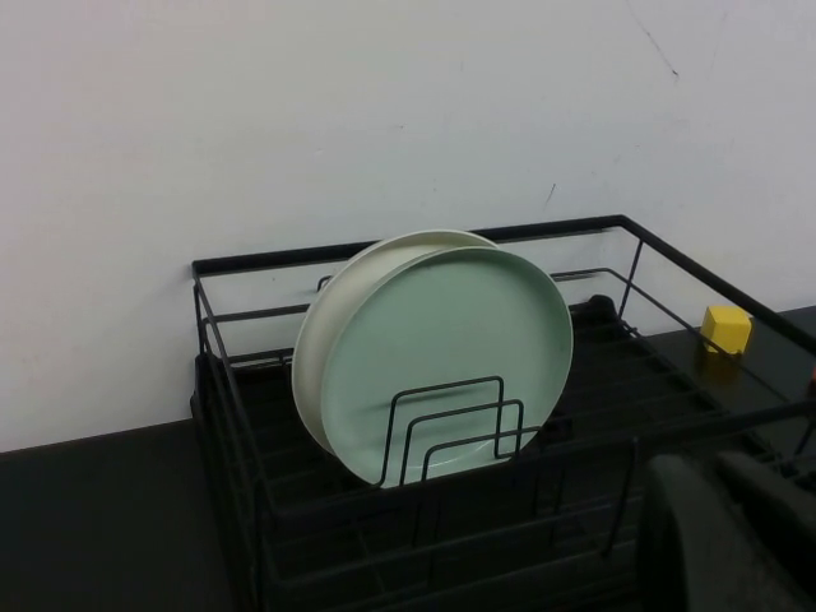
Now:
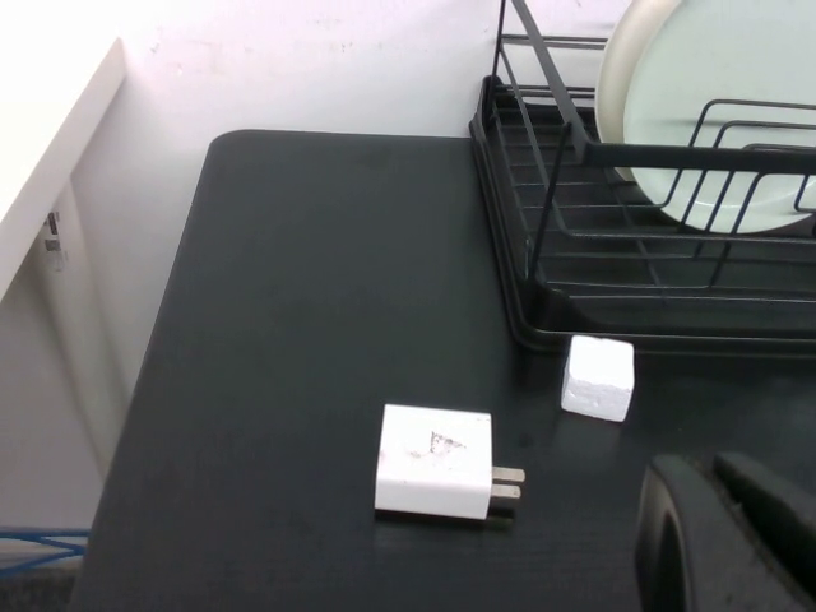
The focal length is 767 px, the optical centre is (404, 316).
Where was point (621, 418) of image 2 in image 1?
out of view
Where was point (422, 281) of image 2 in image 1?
out of view
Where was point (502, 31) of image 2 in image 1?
[202, 317]
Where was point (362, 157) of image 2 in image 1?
[75, 471]
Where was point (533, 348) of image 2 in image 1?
out of view
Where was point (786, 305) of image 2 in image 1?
[500, 569]
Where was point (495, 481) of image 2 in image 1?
out of view
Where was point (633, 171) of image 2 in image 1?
[344, 458]
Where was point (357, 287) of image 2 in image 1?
out of view
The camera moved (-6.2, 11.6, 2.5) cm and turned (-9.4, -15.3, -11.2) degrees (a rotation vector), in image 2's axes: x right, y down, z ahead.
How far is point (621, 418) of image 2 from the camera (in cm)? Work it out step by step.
Match in image 1: out of view, so can't triangulate
Depth ≈ 42.4 cm
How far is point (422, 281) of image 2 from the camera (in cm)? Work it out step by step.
Match in image 1: out of view, so can't triangulate
Depth ≈ 52.1 cm
